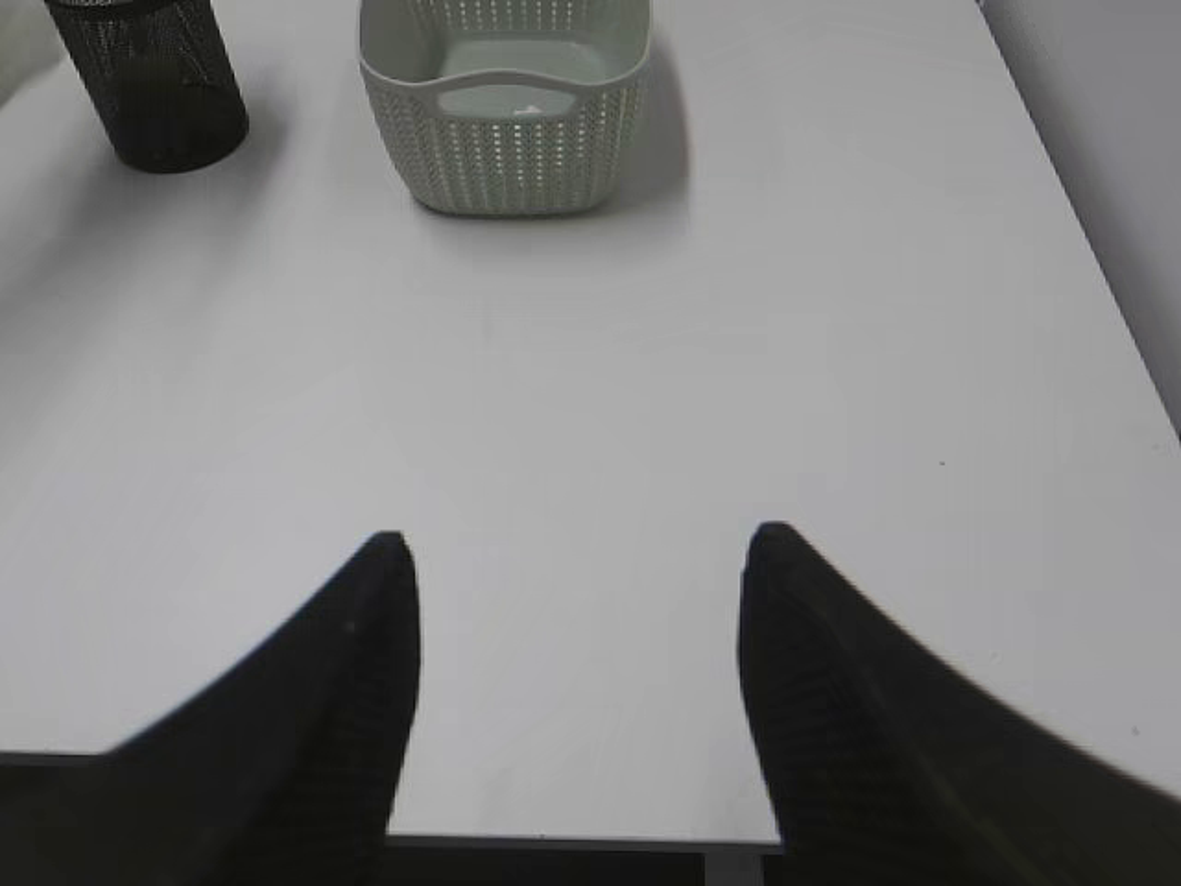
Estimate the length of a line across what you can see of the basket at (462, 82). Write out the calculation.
Physical size ≈ 13.0 cm
Opposite edges: (373, 107), (641, 107)
Apparent size = 641 - 373 = 268 px
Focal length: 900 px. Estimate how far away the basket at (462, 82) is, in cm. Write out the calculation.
Distance = focal length * physical size / apparent size = 900 * 13.0 / 268 = 43.7 cm
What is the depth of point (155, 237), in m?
0.478
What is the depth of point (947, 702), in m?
0.079
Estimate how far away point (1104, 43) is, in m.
0.505
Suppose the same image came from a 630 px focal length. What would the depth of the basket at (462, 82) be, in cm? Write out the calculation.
Distance = focal length * physical size / apparent size = 630 * 13.0 / 268 = 30.6 cm
